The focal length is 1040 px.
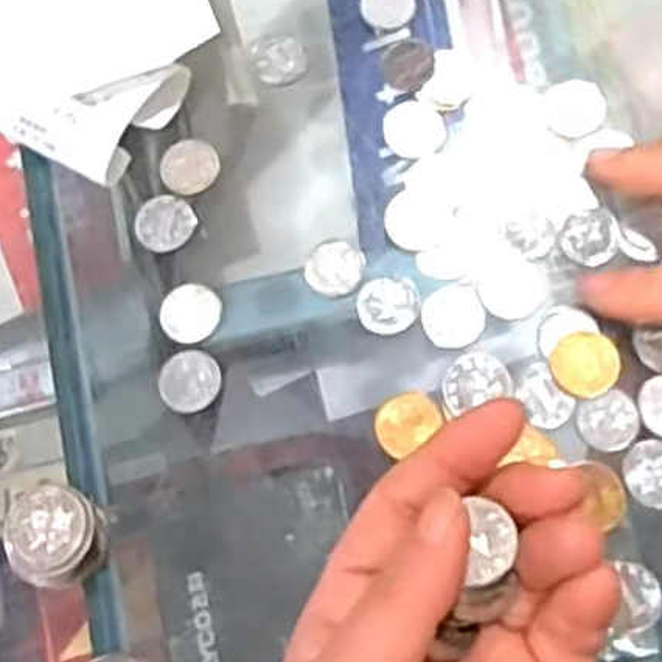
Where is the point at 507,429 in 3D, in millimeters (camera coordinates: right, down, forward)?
(44, 24, 257)

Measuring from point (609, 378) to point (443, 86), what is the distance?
20.4cm

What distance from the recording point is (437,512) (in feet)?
0.829

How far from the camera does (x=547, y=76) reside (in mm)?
518

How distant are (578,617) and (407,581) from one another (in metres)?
0.041

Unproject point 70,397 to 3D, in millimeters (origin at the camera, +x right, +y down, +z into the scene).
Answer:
(-79, 20, 322)

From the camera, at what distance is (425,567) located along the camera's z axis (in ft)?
0.809

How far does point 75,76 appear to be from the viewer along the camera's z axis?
0.330 metres

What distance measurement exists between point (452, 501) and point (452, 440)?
0.62 inches

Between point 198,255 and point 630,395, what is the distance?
226 mm

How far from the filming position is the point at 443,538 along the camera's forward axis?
0.249 m

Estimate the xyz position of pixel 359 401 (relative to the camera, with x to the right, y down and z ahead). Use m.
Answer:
(0.013, 0.031, 0.462)

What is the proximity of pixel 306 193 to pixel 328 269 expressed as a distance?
159mm

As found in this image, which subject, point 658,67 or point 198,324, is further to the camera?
point 658,67

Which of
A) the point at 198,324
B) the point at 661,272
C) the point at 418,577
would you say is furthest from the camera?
the point at 198,324

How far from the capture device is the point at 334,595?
0.858 feet

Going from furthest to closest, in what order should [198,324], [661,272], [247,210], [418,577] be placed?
[247,210]
[198,324]
[661,272]
[418,577]

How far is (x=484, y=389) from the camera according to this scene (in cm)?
30.6

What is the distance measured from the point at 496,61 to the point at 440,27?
33mm

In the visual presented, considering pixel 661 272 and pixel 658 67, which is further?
pixel 658 67

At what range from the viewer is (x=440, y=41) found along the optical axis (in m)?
0.465

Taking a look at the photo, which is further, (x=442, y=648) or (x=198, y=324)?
(x=198, y=324)

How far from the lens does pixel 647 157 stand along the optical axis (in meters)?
0.294
